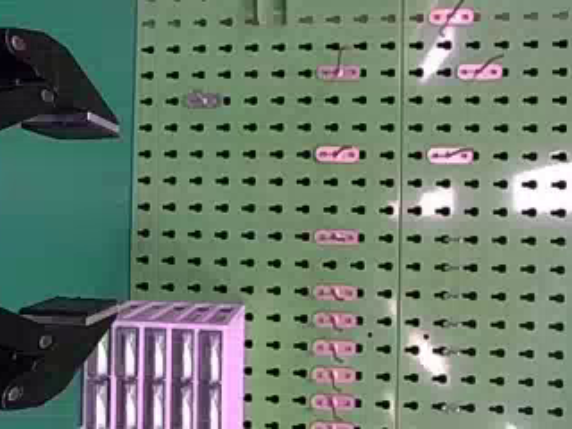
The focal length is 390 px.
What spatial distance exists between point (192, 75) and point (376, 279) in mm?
504

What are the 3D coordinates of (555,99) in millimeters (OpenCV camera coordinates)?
(489, -210, 706)

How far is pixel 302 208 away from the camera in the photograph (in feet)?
2.380

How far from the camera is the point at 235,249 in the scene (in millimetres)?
706

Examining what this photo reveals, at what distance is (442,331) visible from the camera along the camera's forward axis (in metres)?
0.684

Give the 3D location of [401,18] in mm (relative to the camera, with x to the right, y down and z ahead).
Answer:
(207, -352, 695)

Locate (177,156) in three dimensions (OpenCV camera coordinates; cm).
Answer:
(-20.1, -10.8, 71.5)

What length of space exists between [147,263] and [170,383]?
24.8cm

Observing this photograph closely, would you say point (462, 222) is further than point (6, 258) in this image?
Yes

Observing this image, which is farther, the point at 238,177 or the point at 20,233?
the point at 238,177

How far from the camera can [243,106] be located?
710 millimetres

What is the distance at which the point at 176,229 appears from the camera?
712 mm

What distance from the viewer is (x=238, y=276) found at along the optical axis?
2.314ft

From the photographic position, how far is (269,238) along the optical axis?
706mm

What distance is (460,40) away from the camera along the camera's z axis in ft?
2.264

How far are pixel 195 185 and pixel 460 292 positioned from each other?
0.512 metres

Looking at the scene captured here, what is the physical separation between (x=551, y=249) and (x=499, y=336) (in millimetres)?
178

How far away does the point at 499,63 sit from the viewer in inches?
26.97

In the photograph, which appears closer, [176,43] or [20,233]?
[20,233]

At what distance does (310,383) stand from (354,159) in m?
0.411

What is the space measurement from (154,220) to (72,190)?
0.189 meters
